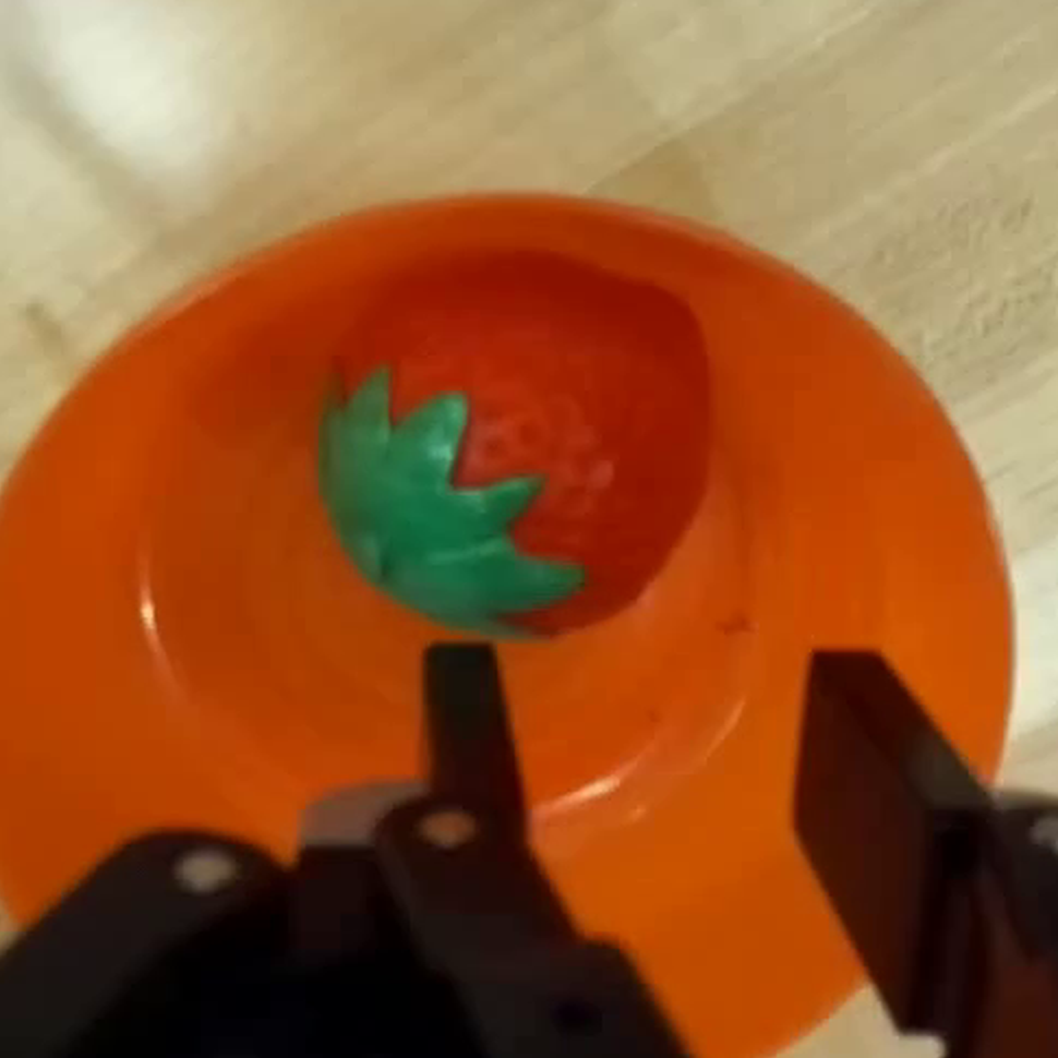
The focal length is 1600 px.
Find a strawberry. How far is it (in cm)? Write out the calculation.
Position in the image: (515, 426)
Opposite edges: (321, 443), (707, 443)
Size in the image = 707 - 321 = 386 px
True size ≈ 4.6 cm
Depth = focal length × true size / size in the image = 1600 × 4.6 / 386 = 19.1 cm
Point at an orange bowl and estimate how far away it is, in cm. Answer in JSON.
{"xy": [186, 655], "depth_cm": 21.8}
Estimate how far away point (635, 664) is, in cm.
22.1
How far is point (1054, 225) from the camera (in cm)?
20.7
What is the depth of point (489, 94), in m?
0.198
